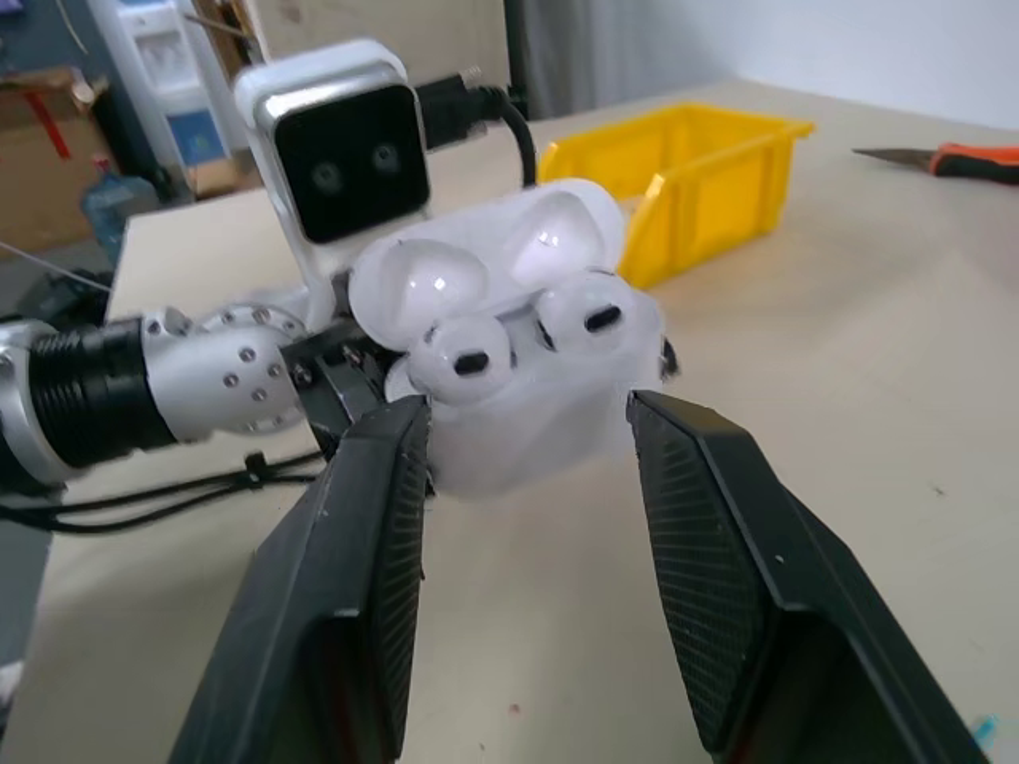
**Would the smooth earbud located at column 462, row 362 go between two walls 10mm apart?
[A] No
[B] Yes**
[A] No

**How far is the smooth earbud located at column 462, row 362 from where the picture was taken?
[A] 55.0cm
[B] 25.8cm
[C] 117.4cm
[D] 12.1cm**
[D] 12.1cm

